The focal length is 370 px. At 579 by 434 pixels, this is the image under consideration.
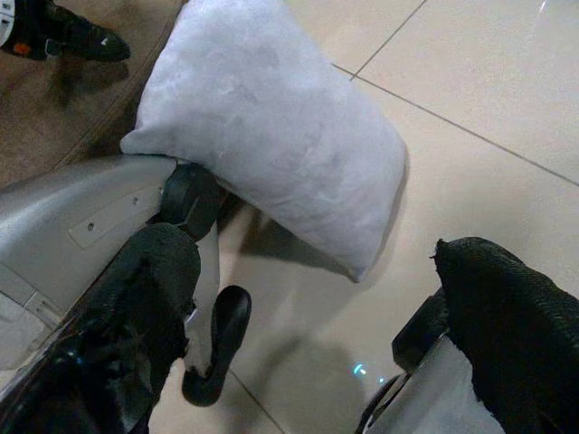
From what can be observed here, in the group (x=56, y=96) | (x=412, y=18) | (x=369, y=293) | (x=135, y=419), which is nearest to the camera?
(x=135, y=419)

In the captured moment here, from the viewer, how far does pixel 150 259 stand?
7.8 cm

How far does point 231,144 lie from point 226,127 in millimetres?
17

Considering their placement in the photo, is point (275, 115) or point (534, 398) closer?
point (534, 398)

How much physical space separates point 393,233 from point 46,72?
497mm

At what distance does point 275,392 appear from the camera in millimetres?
599

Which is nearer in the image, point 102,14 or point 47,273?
point 47,273

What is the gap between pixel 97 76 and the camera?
0.359m

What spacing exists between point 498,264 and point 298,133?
33.9 cm

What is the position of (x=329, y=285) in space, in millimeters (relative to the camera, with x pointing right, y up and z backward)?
(68, -121, -616)

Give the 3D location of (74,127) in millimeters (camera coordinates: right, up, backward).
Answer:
(-204, 82, -355)

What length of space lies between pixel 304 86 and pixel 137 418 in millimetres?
390

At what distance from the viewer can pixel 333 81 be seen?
45.1 cm

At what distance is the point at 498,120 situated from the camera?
2.079 feet

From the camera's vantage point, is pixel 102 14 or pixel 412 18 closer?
pixel 102 14

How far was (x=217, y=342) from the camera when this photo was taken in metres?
0.636

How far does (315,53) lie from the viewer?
0.442m

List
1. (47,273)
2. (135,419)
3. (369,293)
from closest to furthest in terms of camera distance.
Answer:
(135,419), (47,273), (369,293)

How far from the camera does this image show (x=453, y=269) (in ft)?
0.310

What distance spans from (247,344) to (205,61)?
46.6 cm

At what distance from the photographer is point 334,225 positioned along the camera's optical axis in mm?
479

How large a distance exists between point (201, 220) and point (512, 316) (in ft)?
1.188

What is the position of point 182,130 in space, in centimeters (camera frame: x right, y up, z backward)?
(-9.8, 7.5, -34.2)
